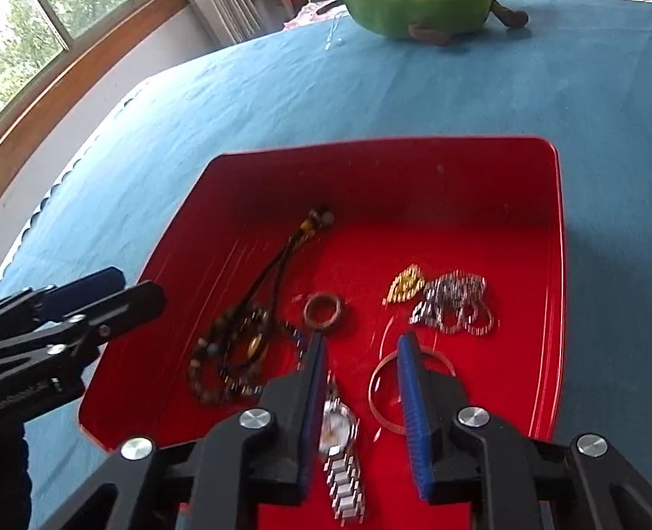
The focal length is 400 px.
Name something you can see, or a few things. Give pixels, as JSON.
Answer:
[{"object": "silver chain", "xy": [452, 303]}]

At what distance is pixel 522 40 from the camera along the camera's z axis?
0.346 m

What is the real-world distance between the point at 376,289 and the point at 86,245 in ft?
1.330

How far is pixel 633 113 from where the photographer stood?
23.8 centimetres

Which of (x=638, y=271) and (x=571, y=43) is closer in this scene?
(x=638, y=271)

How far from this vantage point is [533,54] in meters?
0.325

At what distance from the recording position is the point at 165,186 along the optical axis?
1.453 ft

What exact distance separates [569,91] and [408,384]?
0.326 meters

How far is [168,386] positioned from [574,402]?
26.7 centimetres

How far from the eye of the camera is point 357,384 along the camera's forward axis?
0.223 meters

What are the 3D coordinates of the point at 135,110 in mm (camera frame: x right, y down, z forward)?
(-396, -306, 694)

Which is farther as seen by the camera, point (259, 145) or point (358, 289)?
point (259, 145)

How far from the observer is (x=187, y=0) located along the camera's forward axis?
159.3cm

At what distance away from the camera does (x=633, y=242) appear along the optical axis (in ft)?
0.629

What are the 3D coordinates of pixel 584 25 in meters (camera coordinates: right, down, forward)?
(0.299, -0.281, 0.325)

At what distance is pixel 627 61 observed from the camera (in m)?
0.270

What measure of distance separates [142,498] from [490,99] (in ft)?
1.196
